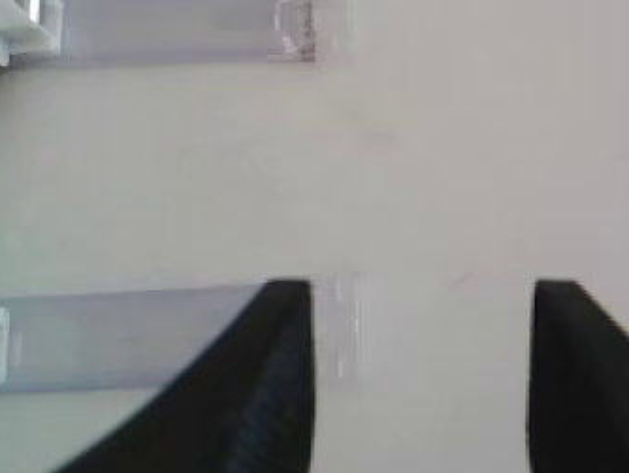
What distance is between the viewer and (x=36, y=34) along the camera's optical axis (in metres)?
0.365

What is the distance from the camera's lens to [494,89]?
356 millimetres

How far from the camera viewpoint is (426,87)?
1.178 ft

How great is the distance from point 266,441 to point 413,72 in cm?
28.3

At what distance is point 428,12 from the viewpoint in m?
0.367

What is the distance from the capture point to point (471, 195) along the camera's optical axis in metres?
0.347

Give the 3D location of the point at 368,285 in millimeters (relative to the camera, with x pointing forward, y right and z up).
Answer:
(343, 20, -18)

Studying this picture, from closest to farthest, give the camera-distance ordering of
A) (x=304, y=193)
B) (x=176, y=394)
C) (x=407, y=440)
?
(x=176, y=394), (x=407, y=440), (x=304, y=193)

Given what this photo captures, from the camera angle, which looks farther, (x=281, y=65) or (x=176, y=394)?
(x=281, y=65)

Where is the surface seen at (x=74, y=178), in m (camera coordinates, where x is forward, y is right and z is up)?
(0.365, -0.091, 0.023)

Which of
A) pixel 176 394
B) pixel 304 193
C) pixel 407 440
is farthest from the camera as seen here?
pixel 304 193

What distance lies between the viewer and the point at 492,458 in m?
0.324

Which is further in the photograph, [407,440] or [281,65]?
[281,65]

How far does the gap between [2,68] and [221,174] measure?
0.323 feet

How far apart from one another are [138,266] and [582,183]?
0.170 m

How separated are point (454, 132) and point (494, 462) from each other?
12.2 cm

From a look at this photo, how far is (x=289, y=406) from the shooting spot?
10.5 cm

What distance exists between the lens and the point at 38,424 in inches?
13.53

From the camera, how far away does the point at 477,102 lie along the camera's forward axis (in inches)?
13.99

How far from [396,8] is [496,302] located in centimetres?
12.7

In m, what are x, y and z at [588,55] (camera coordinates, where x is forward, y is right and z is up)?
(0.355, 0.110, 0.072)

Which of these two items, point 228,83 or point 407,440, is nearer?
point 407,440

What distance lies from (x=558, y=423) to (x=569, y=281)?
9.79 inches
